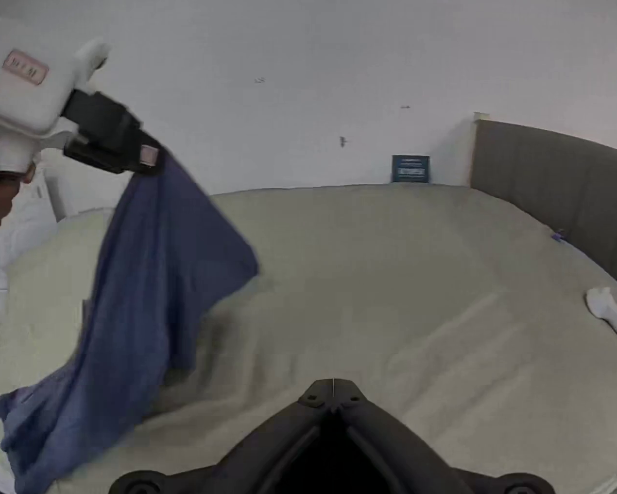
How far into the scene is pixel (513,306), counting from the camera, in cm? 37.9 cm
Give the depth of pixel (385,145) relative to the camera. I need it in cm. 112.5 cm
closer to camera: pixel (487,351) or pixel (495,99)? Pixel (487,351)
